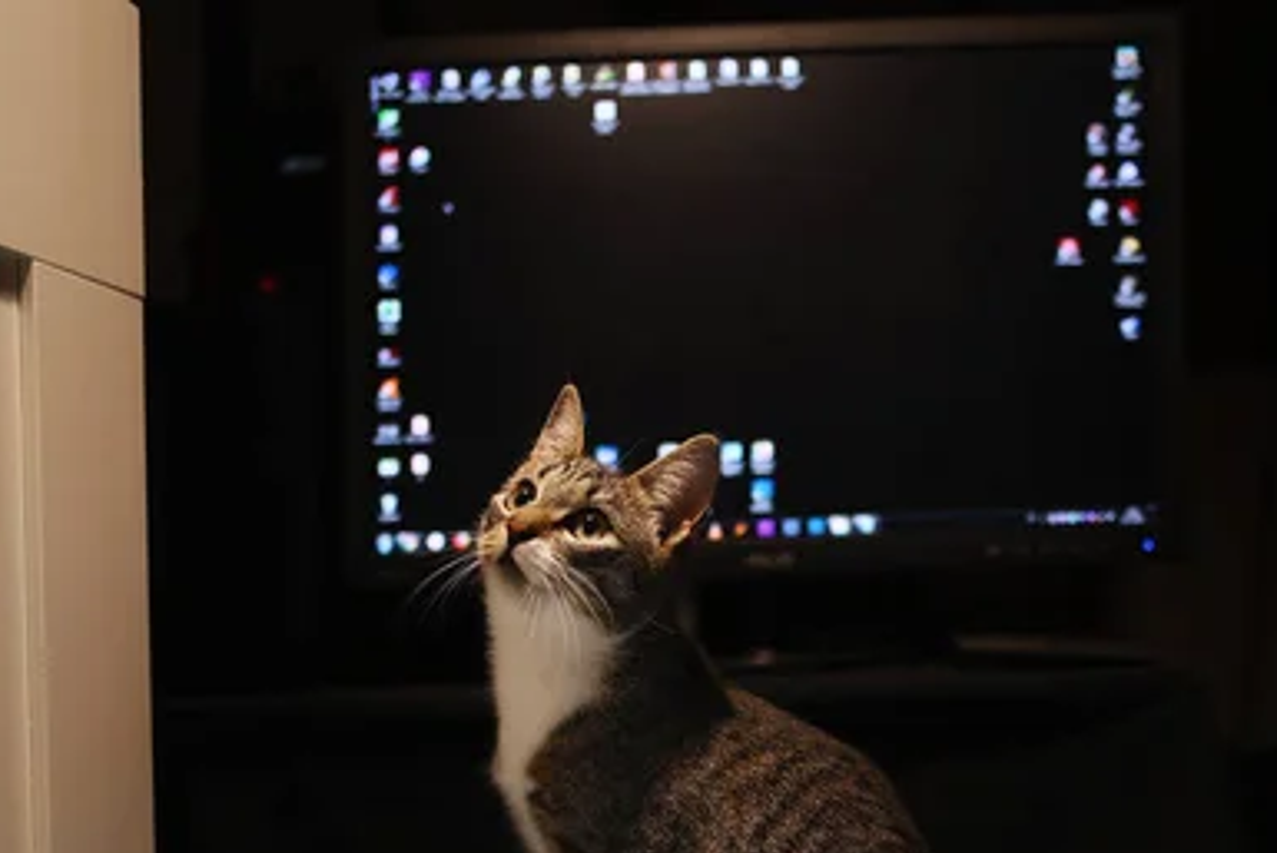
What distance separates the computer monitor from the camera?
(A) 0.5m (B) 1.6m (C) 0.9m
(B)
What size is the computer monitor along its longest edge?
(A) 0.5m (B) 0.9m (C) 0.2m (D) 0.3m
(A)
